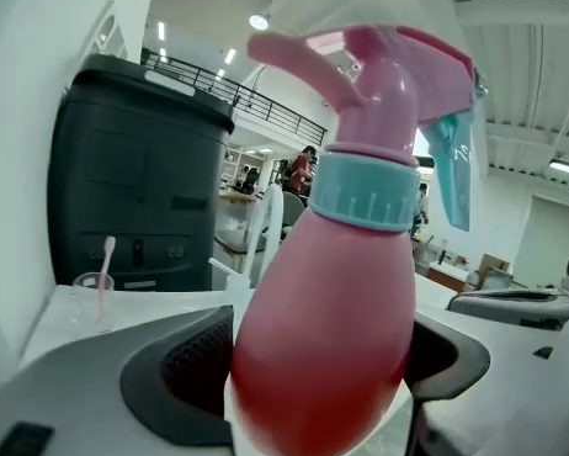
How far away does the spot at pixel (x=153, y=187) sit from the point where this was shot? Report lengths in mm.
Its depth is about 474mm.

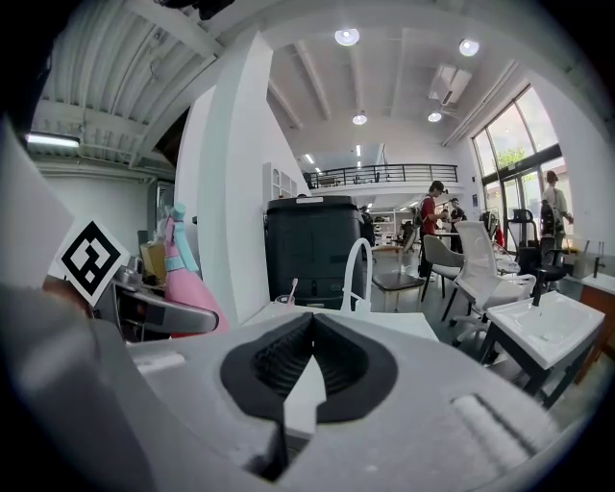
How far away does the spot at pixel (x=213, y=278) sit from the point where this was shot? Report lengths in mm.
Its depth is about 548mm.

